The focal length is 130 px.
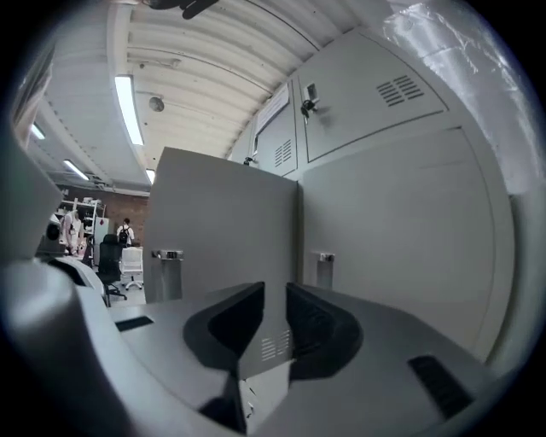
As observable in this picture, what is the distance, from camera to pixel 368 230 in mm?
146

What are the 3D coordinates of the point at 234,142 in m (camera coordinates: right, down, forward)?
(-0.733, -1.372, 2.085)

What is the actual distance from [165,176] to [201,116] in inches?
83.45

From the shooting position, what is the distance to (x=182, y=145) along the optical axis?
6.463 feet

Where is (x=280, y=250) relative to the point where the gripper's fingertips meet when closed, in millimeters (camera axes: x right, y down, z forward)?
(17, 5, 124)

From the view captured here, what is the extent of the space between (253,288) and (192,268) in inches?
4.44

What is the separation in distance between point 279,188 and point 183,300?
0.244 metres

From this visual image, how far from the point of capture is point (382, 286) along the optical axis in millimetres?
119

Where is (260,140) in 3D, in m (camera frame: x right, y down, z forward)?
(-0.055, -0.306, 0.458)

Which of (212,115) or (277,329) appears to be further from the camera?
(212,115)

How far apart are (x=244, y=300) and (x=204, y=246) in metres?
0.120

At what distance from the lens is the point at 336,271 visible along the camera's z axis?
171mm

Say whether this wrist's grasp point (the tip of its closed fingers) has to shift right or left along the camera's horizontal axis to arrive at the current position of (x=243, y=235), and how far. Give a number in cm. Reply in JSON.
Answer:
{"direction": "left", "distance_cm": 4.2}

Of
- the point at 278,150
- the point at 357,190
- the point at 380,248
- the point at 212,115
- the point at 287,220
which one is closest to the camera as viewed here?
the point at 380,248

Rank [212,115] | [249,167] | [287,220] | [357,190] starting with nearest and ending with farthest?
[357,190]
[249,167]
[287,220]
[212,115]

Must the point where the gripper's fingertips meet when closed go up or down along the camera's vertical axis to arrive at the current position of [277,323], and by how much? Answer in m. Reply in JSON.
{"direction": "down", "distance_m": 0.151}

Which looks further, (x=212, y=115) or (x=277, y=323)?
(x=212, y=115)

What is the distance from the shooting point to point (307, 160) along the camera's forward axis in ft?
0.827

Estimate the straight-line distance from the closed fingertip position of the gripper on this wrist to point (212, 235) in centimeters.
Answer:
10.8

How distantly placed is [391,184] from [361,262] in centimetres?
10.8

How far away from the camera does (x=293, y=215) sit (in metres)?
0.256

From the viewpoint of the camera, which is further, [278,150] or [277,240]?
[278,150]

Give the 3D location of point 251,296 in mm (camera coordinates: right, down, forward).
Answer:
(-16, 55, 82)

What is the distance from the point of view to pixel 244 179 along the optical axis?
208 millimetres

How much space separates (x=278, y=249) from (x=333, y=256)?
0.315 feet

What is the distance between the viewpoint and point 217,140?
77.85 inches

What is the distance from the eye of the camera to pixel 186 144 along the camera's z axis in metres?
1.968
